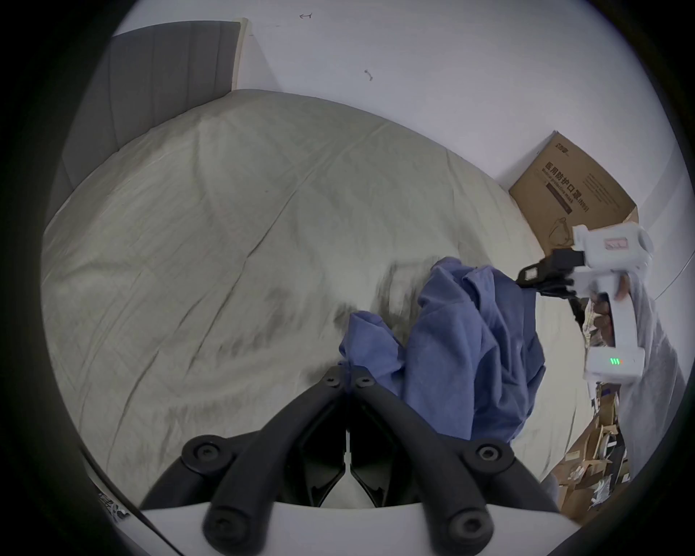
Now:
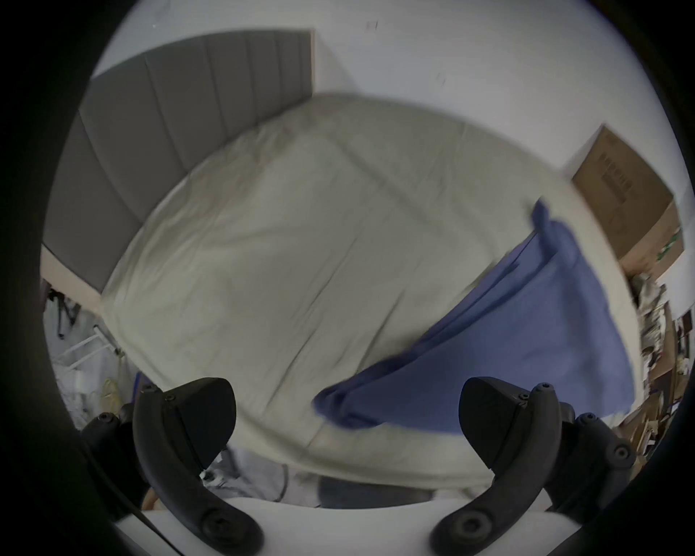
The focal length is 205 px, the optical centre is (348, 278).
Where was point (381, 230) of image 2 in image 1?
[170, 261]
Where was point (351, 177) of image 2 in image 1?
[178, 190]
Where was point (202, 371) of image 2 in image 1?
out of view
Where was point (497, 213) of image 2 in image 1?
[372, 221]
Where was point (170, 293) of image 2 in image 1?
out of view
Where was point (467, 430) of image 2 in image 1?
on the gripper
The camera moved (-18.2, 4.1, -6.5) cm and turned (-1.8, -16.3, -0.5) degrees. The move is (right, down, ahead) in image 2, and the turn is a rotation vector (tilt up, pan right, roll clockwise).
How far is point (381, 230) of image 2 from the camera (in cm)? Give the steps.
Same point in image 1: (170, 261)
Lens distortion: too large to triangulate
Depth ≈ 27.6 cm
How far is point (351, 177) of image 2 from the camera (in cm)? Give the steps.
Same point in image 1: (178, 190)
Lens distortion: too large to triangulate
Depth ≈ 33.4 cm
